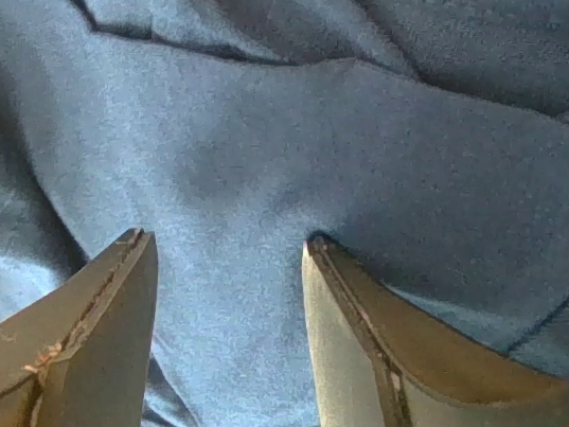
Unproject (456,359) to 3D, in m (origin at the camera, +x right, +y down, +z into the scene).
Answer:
(0.018, 0.016, 0.077)

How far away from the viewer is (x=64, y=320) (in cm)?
8.9

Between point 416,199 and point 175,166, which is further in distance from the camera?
point 175,166

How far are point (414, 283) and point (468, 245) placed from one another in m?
0.013

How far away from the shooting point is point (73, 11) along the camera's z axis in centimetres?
14.1

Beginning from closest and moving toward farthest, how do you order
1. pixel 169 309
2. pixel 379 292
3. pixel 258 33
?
pixel 379 292
pixel 258 33
pixel 169 309

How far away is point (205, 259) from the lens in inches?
5.84

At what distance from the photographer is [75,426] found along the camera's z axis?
7.5cm

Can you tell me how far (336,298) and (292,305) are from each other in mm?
47

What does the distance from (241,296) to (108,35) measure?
6.2 cm

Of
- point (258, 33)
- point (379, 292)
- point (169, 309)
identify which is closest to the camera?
point (379, 292)

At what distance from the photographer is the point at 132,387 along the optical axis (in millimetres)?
112

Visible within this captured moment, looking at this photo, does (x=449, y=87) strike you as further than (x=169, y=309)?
No

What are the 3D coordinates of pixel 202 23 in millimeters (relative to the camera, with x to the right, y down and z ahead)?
(-15, -35, 124)

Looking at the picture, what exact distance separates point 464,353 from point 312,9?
0.224 feet

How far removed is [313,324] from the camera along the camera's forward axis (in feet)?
0.404

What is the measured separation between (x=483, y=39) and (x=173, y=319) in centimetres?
9.1

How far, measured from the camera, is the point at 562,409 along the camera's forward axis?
39mm

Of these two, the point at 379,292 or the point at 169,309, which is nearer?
the point at 379,292

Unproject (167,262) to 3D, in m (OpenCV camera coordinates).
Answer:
(-0.026, 0.011, 0.153)

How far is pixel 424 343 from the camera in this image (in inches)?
3.28

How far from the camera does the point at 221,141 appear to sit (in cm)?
13.5
